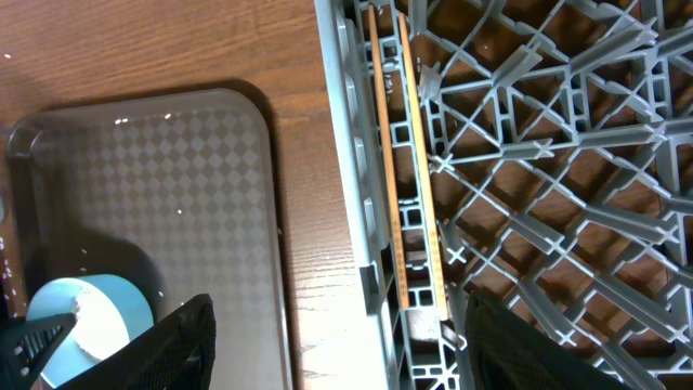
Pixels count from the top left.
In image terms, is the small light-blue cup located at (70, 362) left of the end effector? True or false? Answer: true
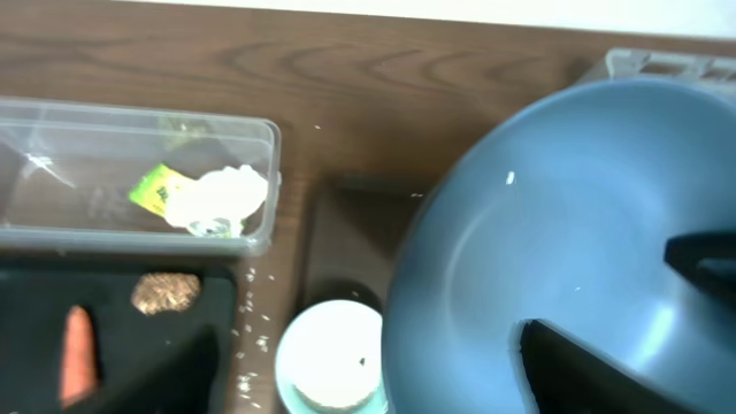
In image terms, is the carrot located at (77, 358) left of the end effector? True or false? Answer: true
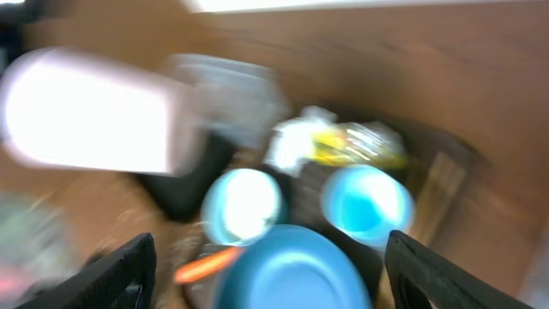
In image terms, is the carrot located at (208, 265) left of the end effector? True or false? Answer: true
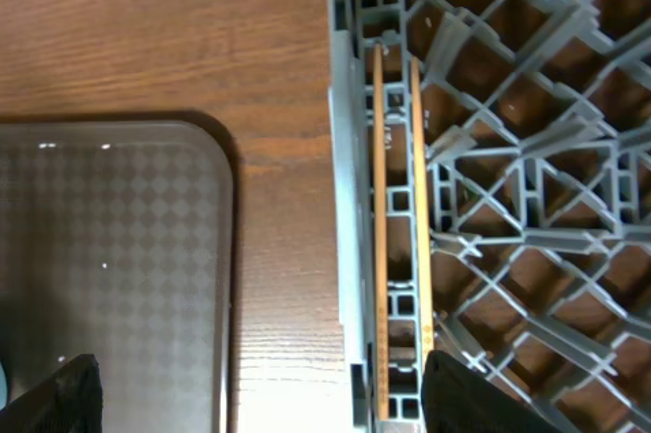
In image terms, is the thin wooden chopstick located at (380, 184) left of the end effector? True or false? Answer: false
